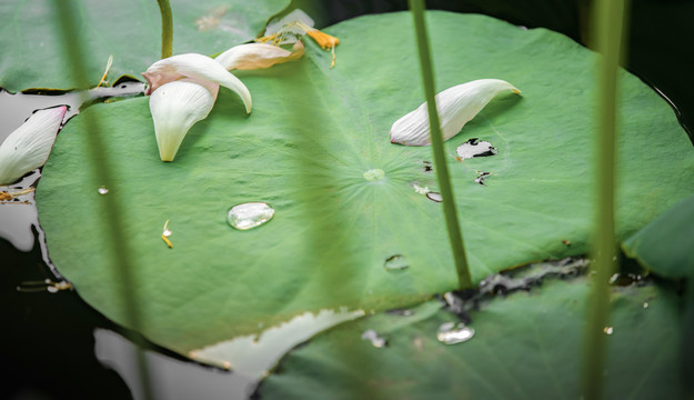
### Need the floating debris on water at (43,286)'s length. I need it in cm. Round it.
3 cm

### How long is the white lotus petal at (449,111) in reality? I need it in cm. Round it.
9 cm

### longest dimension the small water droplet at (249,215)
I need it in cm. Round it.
3 cm

